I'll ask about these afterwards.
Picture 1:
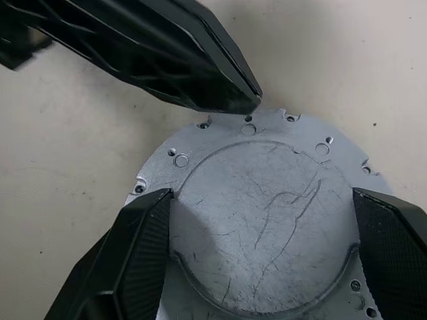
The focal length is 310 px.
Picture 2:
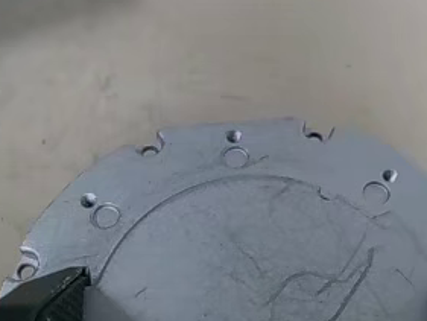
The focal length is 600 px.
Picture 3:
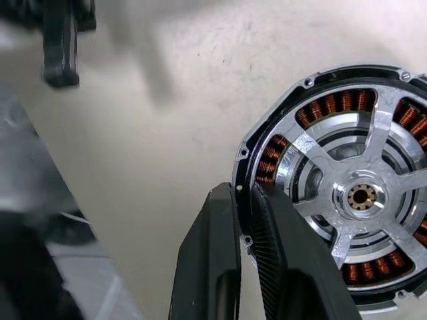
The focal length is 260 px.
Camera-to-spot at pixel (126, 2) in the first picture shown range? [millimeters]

Close to 77 millimeters.

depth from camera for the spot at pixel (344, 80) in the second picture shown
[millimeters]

It's about 172 millimeters away.

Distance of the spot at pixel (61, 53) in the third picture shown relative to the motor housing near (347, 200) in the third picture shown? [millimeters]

Around 125 millimeters.

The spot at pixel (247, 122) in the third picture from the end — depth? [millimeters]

The camera is 108 millimeters from the spot at pixel (247, 122) in the third picture from the end.

